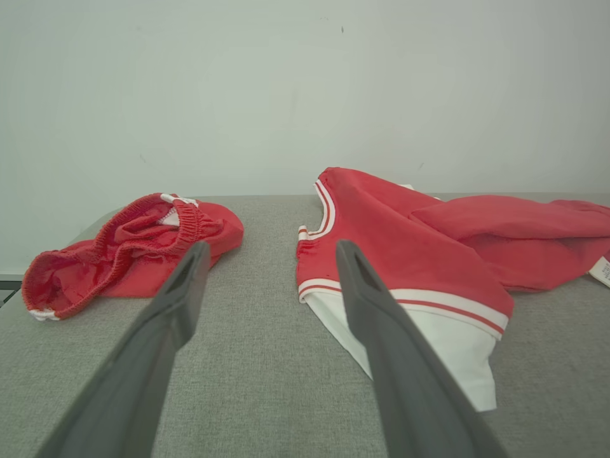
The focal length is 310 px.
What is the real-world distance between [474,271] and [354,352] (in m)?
0.110

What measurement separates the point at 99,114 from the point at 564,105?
36.52 inches

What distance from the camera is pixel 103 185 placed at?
2.127ft

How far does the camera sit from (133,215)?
277 millimetres

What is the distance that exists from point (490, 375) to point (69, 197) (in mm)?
816

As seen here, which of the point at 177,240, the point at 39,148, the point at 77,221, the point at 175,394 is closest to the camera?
the point at 175,394

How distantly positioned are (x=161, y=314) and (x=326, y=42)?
61.9 cm

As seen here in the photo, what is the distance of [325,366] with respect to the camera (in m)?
0.230

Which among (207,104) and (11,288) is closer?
(207,104)

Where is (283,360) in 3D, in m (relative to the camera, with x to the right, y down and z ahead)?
(-0.017, 0.101, 0.231)

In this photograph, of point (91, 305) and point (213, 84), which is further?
point (213, 84)

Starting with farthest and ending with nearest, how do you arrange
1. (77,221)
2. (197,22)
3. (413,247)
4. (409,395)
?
(77,221) → (197,22) → (413,247) → (409,395)

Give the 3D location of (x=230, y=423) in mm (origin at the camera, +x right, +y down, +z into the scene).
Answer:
(-48, 128, 193)

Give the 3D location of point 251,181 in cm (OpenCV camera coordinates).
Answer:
(-11.7, -10.3, 67.3)

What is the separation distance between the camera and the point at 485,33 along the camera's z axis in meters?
0.592

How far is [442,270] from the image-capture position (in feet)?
0.845

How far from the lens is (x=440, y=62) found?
60.6cm

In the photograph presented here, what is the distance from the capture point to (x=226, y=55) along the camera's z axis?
567mm

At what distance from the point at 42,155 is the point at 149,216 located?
0.557 meters

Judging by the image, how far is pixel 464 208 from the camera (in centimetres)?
35.0

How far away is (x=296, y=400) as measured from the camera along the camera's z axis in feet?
0.681

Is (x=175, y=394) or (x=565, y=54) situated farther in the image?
(x=565, y=54)

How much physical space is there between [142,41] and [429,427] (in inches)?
27.38
